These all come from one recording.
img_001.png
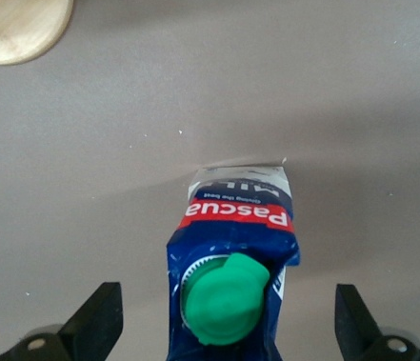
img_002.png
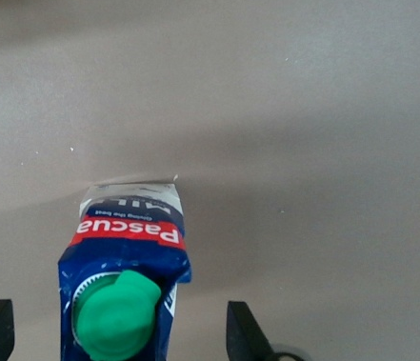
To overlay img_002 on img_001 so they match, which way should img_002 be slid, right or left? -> right
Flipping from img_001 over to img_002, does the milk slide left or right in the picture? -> left
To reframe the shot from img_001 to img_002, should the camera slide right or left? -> right
